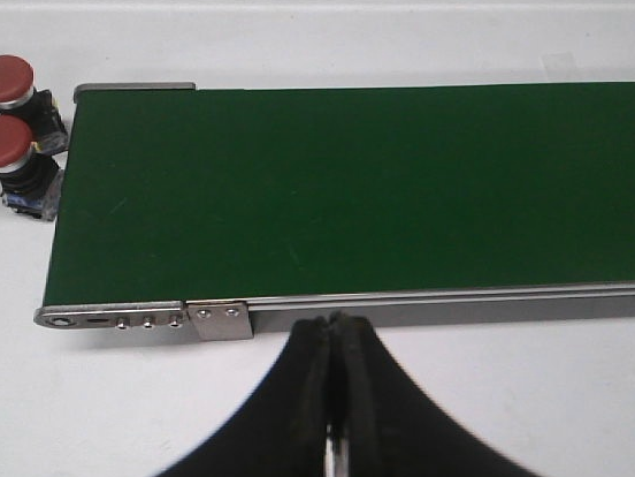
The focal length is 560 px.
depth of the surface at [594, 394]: 0.369 m.
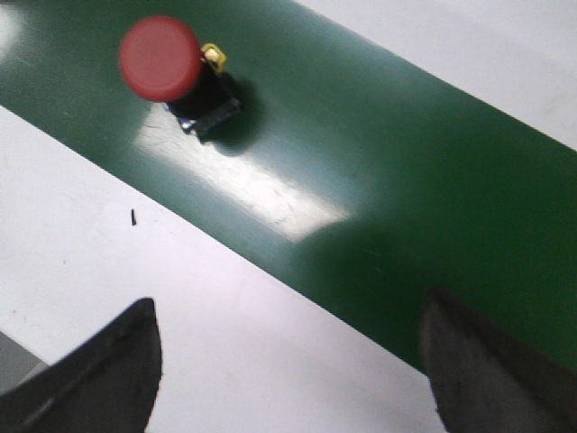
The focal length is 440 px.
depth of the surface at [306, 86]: 0.265 m.
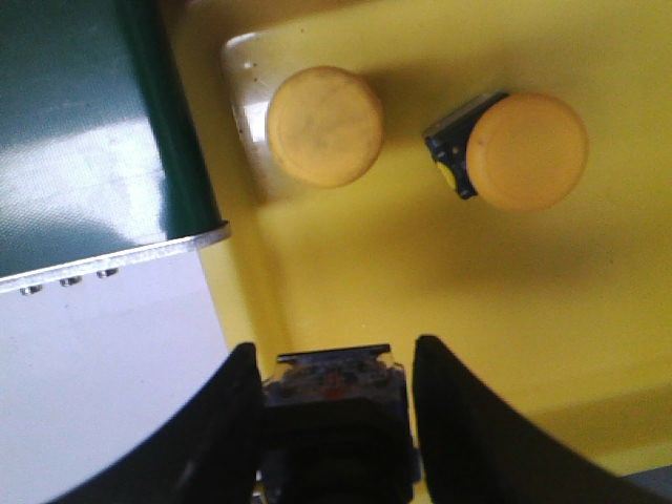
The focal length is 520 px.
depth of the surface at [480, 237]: 0.253 m.
